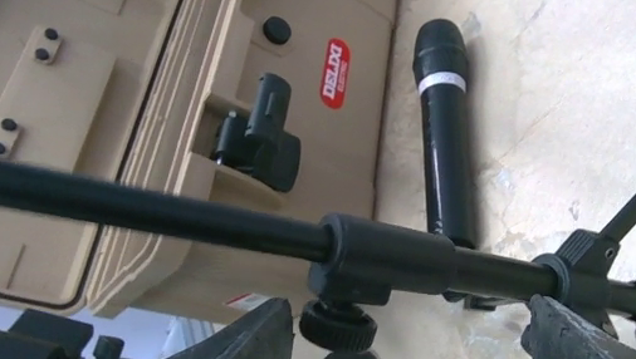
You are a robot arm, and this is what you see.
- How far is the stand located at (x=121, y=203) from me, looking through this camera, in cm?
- 11.9 cm
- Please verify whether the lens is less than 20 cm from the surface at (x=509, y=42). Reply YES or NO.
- NO
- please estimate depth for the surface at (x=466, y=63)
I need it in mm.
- 426 mm
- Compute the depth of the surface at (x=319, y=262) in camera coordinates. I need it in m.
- 0.142 m
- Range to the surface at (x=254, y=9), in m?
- 0.484 m
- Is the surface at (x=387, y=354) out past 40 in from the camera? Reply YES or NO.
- NO
